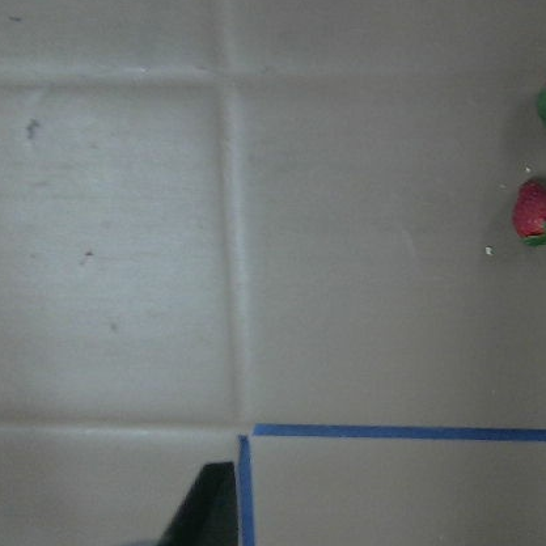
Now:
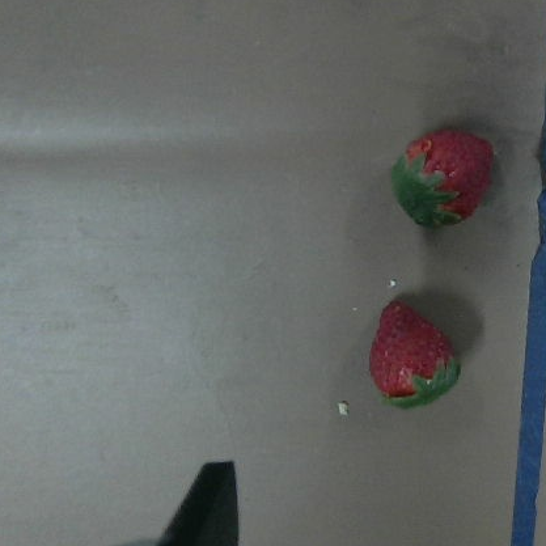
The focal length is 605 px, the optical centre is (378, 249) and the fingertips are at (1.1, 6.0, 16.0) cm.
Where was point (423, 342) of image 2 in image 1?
out of view
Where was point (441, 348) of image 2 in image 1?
out of view
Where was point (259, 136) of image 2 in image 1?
[454, 74]
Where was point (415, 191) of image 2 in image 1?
out of view
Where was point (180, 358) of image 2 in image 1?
[389, 214]
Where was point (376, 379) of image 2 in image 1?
[516, 226]
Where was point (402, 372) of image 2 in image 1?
[536, 220]
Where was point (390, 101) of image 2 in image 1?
[538, 52]
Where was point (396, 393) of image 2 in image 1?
[530, 233]
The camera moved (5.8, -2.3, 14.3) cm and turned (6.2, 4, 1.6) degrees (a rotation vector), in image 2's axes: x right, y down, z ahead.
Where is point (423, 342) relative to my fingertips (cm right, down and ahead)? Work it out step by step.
Match in image 1: out of view, so can't triangulate
Estimated depth ~ 21.3 cm
Right of the camera = (x - centre x) * depth / focal length = (423 - 378) * 21.3 / 605 = 1.6 cm
Down from the camera = (y - centre y) * depth / focal length = (342 - 249) * 21.3 / 605 = 3.3 cm
From the fingertips = (right, down, depth) - fingertips = (1.6, 3.3, 21.3) - (1.1, 6.0, 16.0) = (0.5, -2.7, 5.3) cm
Between the fingers? no
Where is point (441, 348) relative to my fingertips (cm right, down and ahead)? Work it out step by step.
Match in image 1: out of view, so can't triangulate
Estimated depth ~ 21.5 cm
Right of the camera = (x - centre x) * depth / focal length = (441 - 378) * 21.5 / 605 = 2.2 cm
Down from the camera = (y - centre y) * depth / focal length = (348 - 249) * 21.5 / 605 = 3.5 cm
From the fingertips = (right, down, depth) - fingertips = (2.2, 3.5, 21.5) - (1.1, 6.0, 16.0) = (1.1, -2.5, 5.5) cm
Between the fingers? no
